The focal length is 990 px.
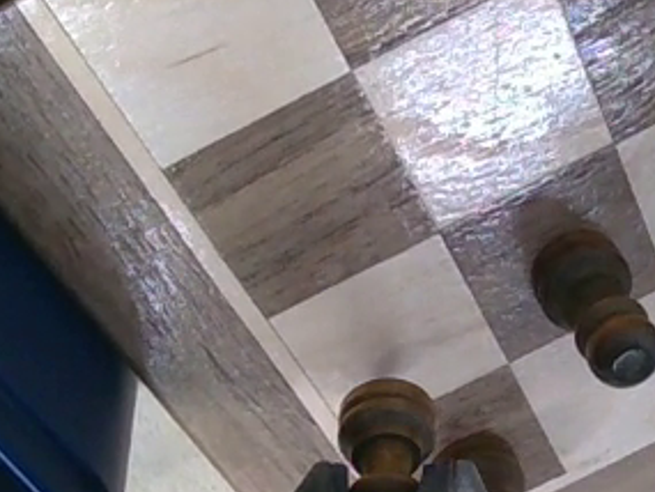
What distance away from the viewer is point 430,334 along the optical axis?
164 millimetres

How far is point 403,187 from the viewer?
151mm

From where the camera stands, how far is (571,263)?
0.503ft

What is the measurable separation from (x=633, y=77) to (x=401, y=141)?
0.119 ft

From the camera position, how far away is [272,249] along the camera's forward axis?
0.506 feet

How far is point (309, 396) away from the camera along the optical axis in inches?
6.60

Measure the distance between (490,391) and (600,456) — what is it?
2.9 cm

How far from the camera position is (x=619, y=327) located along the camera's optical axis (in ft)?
0.455

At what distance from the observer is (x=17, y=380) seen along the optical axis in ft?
0.436

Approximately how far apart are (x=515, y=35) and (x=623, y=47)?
17 mm

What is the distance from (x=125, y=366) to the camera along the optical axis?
164 millimetres

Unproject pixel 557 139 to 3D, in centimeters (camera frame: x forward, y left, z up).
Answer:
(14.9, -3.5, 1.6)

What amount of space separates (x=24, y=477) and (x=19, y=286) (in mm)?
29

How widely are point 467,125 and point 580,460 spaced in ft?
0.239

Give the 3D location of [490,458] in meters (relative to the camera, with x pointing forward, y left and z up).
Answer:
(0.175, -0.030, -0.039)

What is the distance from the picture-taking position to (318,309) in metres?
0.160

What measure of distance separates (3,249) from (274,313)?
0.041m

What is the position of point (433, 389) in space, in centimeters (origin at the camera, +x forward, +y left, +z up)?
(17.0, -1.9, -2.5)
